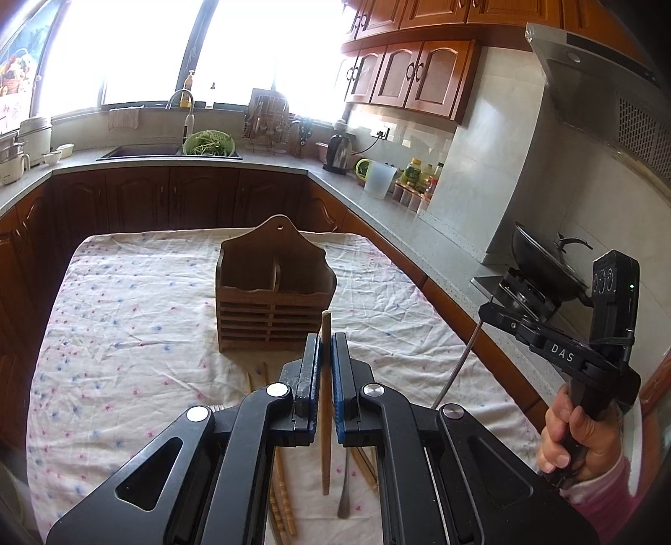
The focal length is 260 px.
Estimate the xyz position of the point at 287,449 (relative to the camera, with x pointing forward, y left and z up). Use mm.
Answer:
(249, 41, -202)

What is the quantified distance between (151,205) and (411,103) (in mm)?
1345

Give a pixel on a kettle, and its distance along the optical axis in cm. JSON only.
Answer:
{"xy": [338, 153], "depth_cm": 137.4}

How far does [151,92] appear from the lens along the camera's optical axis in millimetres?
1166

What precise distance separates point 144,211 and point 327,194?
3.039ft

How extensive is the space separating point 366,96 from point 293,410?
1.611m

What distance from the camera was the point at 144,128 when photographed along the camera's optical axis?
3.837 feet

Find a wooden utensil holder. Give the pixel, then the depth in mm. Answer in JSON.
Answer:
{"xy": [275, 289], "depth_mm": 302}

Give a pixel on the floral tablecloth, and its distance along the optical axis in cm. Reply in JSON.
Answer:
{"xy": [126, 319], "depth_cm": 32.0}

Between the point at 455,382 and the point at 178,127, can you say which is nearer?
the point at 455,382

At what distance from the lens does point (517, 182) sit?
647 mm

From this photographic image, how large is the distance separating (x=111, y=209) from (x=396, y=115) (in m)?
1.746

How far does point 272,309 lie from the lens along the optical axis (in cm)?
31.8

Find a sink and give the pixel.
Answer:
(139, 151)

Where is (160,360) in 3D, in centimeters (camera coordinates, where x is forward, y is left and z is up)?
(29.0, 22.1, -11.7)

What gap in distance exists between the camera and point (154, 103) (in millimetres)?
1210

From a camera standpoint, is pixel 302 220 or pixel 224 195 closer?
pixel 224 195

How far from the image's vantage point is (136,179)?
93.9cm

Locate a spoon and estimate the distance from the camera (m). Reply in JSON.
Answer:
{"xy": [345, 482], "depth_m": 0.226}

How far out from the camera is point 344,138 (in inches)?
52.86

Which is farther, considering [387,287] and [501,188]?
[501,188]

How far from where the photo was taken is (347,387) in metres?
0.076

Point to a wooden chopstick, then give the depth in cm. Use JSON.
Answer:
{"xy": [325, 403], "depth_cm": 11.6}
